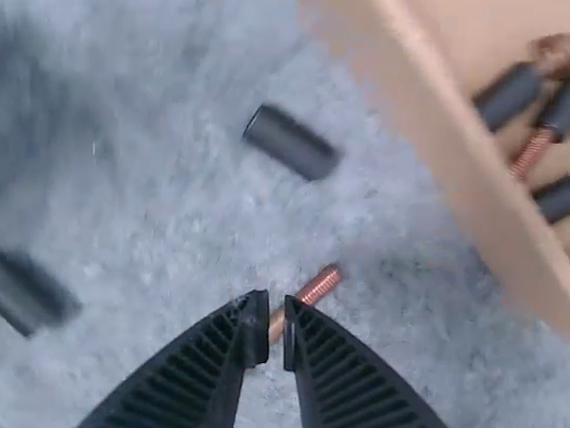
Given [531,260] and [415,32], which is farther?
[531,260]

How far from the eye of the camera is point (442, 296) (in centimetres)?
23.1

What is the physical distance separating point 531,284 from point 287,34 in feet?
0.471

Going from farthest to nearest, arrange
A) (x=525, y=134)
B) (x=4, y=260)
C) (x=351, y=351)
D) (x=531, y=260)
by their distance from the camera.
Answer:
(x=525, y=134) > (x=4, y=260) > (x=531, y=260) > (x=351, y=351)

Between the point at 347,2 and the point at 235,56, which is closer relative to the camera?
the point at 347,2

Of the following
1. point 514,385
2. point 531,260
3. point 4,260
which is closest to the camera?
point 531,260

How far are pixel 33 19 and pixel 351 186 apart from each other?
0.469ft

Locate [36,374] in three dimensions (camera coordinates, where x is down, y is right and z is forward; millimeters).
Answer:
(69, -107, 211)

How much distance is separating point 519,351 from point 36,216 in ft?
0.775

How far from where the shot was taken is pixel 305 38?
0.205 metres

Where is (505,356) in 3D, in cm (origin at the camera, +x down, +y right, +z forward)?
(7.3, 11.4, 24.1)

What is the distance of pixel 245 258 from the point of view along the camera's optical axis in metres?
0.214

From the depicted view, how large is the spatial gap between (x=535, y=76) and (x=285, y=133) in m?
0.110

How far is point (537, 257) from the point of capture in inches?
6.46

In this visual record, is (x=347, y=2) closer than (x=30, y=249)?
Yes

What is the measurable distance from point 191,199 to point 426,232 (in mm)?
110

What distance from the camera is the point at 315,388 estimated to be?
97 mm

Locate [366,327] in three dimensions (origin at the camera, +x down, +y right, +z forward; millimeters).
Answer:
(55, 39, 228)

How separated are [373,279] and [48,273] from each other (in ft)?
0.466

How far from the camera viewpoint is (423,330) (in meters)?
0.232

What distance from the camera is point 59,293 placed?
206 mm

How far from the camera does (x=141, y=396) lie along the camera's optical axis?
9.1cm

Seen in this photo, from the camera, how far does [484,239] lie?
20.4cm
